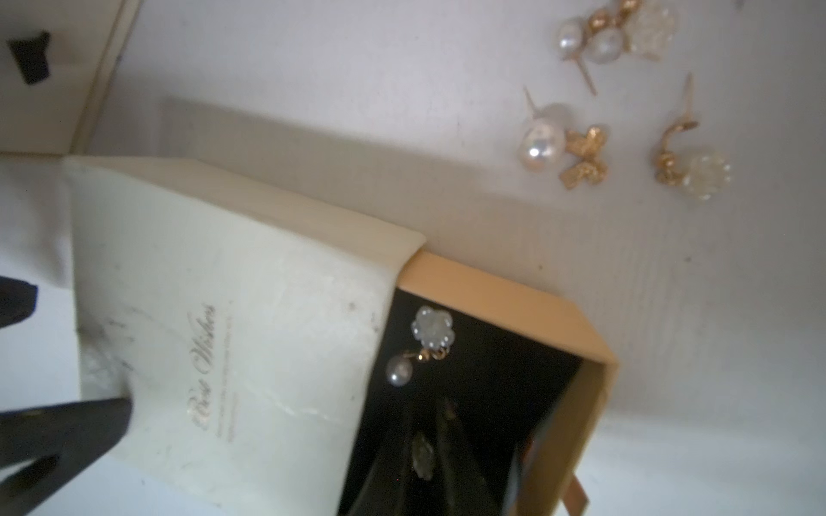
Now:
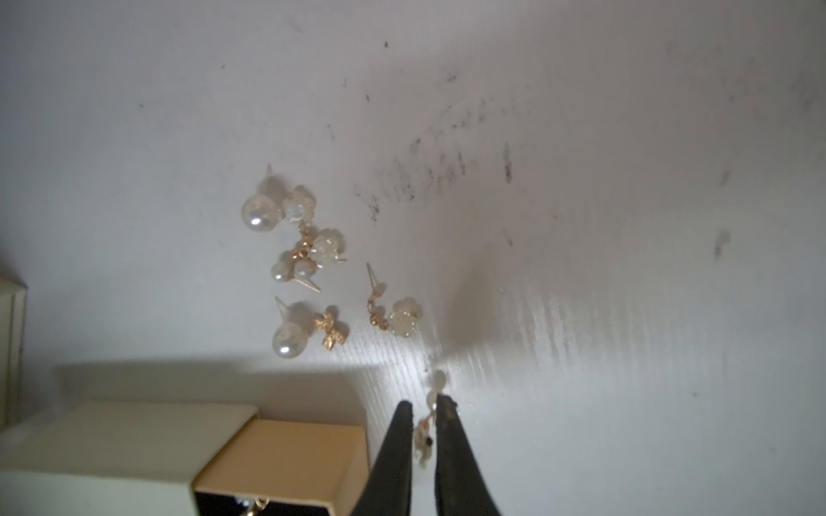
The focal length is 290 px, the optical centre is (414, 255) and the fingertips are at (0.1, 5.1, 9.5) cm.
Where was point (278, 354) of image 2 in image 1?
[521, 157]
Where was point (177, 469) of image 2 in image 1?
[374, 250]
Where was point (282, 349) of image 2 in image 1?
[532, 151]
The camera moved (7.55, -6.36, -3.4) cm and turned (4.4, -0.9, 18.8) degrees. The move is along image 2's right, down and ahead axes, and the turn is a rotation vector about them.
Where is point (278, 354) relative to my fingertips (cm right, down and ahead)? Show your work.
In image 1: (521, 157)
Lens distortion: small
Corrected for the turn = (521, 157) rotated by (-4.4, 0.9, -18.8) degrees = (490, 151)
Parallax in x = 490 - 278 = 212 px
Pixels from centre = 490 - 414 = 76 px
Depth = (focal length · move right - pixels from centre · move ahead) / parallax = (290 · 7.55 - 76 · (-3.4)) / 212 = (2189.5 - (-258.4)) / 212 = 2447.9 / 212 = 11.5 cm
Right of the camera ≈ -5.4 cm
Down from the camera ≈ 3.7 cm
From the fingertips = (right, down, depth) - fingertips = (-5.4, 3.7, 11.5) - (0.1, 5.1, 9.5) = (-5.5, -1.4, 2.0) cm
Is that point where the fingertips would close? no
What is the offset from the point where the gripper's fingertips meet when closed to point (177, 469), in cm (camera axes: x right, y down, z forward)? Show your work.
In image 1: (374, 250)
Lens distortion: small
Corrected for the turn = (374, 250) rotated by (-4.4, 0.9, -18.8) degrees = (383, 284)
Parallax in x = 383 - 177 = 206 px
Pixels from centre = 383 - 414 = -31 px
Depth = (focal length · move right - pixels from centre · move ahead) / parallax = (290 · 7.55 - (-31) · (-3.4)) / 206 = (2189.5 - 105.4) / 206 = 2084.1 / 206 = 10.1 cm
Right of the camera ≈ -8.3 cm
Down from the camera ≈ 7.0 cm
From the fingertips = (right, down, depth) - fingertips = (-8.3, 7.0, 10.1) - (0.1, 5.1, 9.5) = (-8.4, 1.9, 0.6) cm
Is that point where the fingertips would close? no
